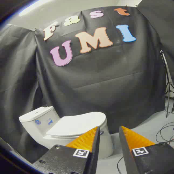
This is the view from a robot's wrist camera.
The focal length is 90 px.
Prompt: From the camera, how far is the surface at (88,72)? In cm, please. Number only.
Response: 81

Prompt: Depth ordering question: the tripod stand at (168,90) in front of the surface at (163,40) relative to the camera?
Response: no

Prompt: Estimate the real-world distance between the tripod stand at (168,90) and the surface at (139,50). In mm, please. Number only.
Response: 654

